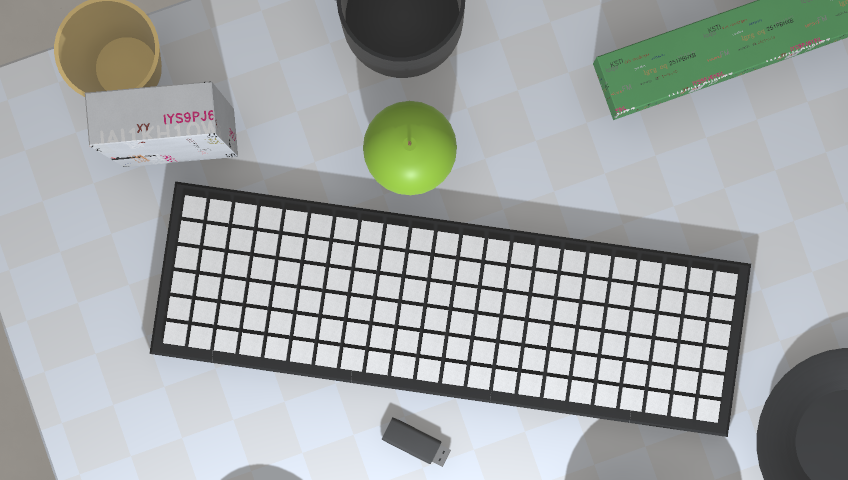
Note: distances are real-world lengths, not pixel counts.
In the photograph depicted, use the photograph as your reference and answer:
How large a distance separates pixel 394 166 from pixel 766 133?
0.941ft

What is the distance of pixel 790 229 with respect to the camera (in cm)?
165.1

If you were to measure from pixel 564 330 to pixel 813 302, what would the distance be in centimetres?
19.0

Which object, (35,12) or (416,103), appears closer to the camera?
(416,103)

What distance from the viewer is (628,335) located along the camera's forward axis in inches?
64.29

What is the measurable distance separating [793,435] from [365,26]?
44.3cm

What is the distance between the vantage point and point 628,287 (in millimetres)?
1632

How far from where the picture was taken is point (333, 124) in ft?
5.432

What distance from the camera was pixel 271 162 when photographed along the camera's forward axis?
5.427 feet

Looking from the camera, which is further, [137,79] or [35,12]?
[35,12]

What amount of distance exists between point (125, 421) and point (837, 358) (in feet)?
1.746

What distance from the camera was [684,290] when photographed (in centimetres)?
163.5

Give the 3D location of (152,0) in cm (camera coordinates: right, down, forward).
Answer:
(-29.7, -26.2, 240.7)

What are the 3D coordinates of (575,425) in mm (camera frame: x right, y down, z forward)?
(113, 139, 1644)

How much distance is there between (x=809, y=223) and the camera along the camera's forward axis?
5.417 ft

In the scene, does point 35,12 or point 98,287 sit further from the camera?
point 35,12

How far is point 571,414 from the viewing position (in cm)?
163.2
